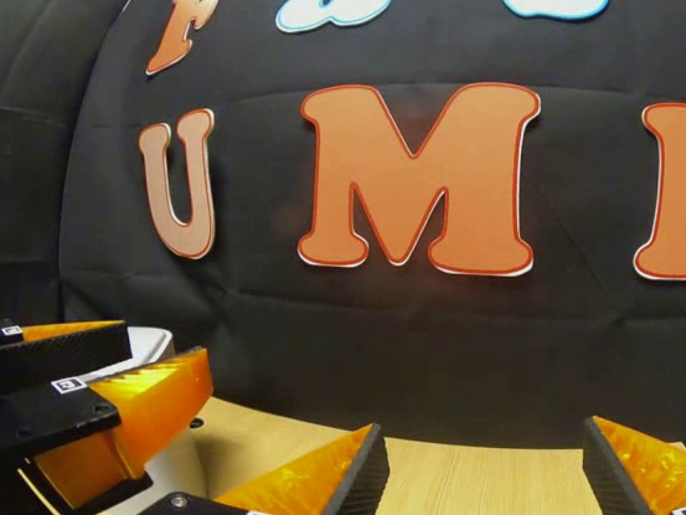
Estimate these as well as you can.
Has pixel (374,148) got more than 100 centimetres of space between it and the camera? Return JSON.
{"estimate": false}
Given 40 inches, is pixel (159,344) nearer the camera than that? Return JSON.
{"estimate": true}
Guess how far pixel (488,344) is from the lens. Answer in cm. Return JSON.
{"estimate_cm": 53.5}
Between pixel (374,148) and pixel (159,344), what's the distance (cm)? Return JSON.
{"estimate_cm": 41.8}
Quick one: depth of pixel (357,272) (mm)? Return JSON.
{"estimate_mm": 596}
